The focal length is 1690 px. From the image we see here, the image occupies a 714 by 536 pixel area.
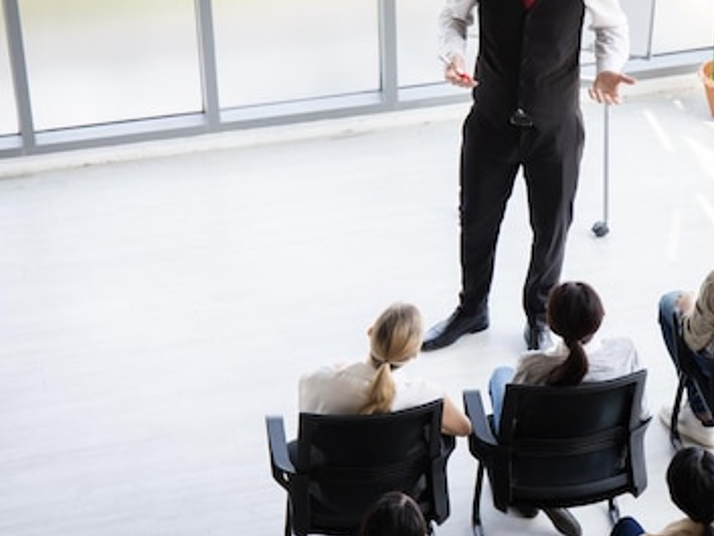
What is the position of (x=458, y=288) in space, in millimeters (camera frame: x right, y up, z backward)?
(435, -87, -7272)

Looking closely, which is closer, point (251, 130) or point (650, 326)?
point (650, 326)

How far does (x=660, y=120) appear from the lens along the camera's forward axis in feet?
28.2

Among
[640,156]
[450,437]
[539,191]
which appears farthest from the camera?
[640,156]

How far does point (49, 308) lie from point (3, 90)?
161cm

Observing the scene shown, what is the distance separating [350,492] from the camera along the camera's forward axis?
514 centimetres

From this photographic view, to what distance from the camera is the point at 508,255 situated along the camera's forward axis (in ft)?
24.5

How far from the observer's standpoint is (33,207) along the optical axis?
317 inches

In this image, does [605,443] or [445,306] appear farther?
[445,306]

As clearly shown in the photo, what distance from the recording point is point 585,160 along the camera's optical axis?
321 inches

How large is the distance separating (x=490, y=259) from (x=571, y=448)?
1678 millimetres

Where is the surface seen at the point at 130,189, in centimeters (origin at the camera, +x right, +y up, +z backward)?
(-108, 38, -818)

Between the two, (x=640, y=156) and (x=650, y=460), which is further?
(x=640, y=156)

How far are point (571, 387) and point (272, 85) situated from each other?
402 centimetres

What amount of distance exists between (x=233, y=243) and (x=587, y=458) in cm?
279

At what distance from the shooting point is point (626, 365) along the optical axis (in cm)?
534

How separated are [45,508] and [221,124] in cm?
300

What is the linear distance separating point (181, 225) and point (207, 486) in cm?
201

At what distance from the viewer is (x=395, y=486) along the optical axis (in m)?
5.15

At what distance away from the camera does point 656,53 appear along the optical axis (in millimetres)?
9012

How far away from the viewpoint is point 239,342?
694 cm

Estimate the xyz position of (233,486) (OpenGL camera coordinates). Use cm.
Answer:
(-44, -78, -610)

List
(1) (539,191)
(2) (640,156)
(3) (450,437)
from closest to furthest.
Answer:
1. (3) (450,437)
2. (1) (539,191)
3. (2) (640,156)
